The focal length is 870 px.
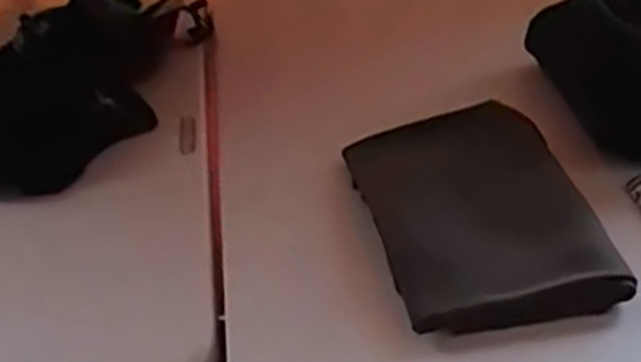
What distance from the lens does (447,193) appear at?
37.07 inches

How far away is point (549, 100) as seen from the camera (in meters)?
1.13

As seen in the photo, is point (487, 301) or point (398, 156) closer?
point (487, 301)

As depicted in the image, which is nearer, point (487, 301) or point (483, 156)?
point (487, 301)

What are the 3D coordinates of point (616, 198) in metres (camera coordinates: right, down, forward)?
(0.322, 0.019, 0.945)

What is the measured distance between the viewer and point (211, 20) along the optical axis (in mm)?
1219

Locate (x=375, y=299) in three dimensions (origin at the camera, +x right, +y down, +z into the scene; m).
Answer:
(0.058, 0.125, 0.911)

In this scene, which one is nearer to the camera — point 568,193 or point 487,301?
point 487,301

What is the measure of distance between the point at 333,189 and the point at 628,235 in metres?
0.32

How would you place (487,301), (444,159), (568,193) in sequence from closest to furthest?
(487,301), (568,193), (444,159)

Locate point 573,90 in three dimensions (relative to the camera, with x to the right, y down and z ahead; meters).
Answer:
(0.307, -0.110, 1.063)

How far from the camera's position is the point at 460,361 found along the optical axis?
80.2cm

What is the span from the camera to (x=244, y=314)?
92.4cm

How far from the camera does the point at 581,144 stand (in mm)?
1024

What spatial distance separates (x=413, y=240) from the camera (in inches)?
35.91

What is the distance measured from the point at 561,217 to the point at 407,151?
19.5cm

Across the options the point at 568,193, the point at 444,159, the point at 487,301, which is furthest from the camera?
the point at 444,159

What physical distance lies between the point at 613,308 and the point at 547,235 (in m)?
0.10

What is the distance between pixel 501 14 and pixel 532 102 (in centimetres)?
30.8

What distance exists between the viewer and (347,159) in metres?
1.00

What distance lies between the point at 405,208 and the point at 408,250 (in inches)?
2.40

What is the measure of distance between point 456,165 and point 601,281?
0.22m

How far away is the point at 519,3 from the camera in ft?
4.59
